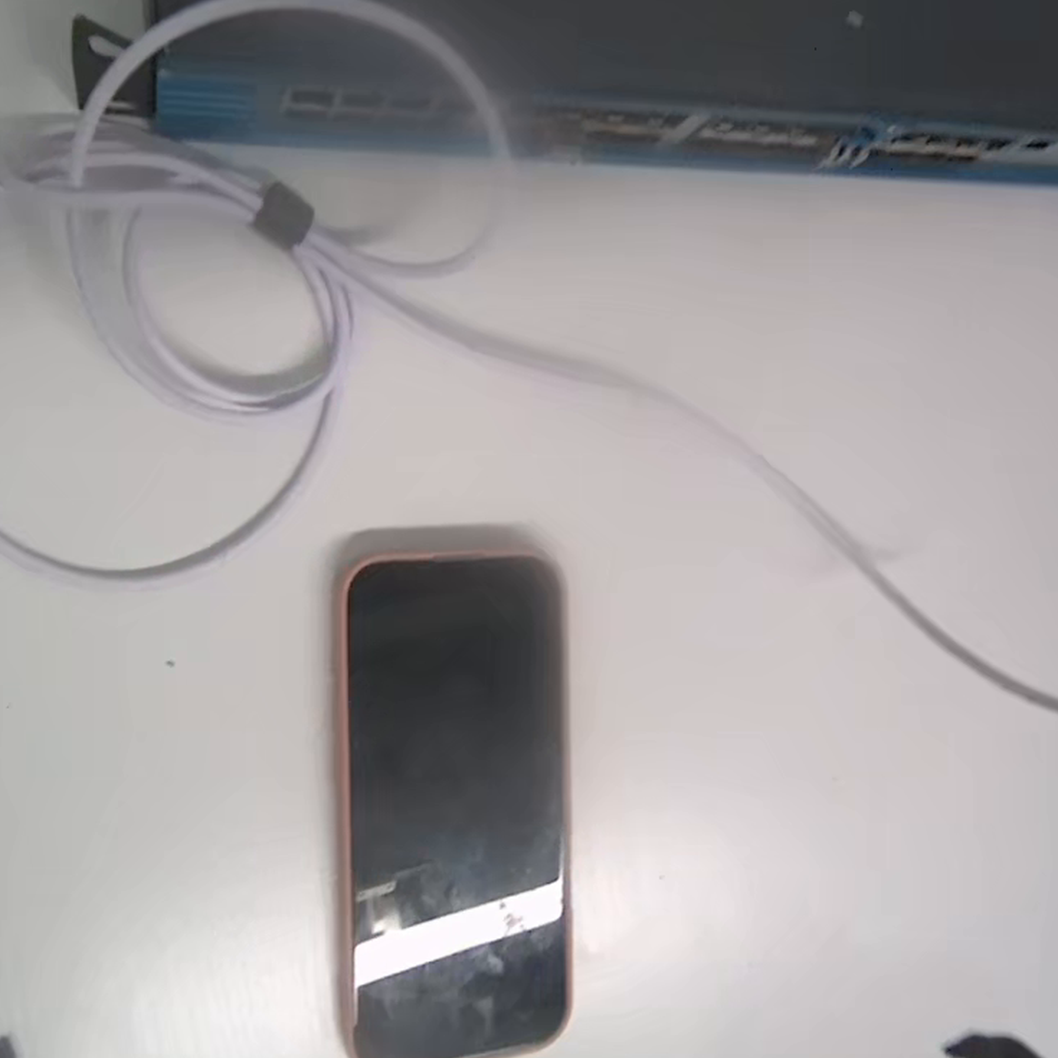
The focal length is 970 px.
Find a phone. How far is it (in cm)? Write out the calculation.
Location: (452, 622)
Opposite edges: (340, 815), (566, 811)
Span in pixels = sqrt((566 - 340)**2 + (815 - 811)**2) = 226 px
Physical span ~ 7.2 cm
Distance from the camera = focal length * physical span / span in pixels = 970 * 7.2 / 226 = 30.9 cm
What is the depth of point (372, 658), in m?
0.290
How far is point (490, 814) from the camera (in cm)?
30.3
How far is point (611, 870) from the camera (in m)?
0.328
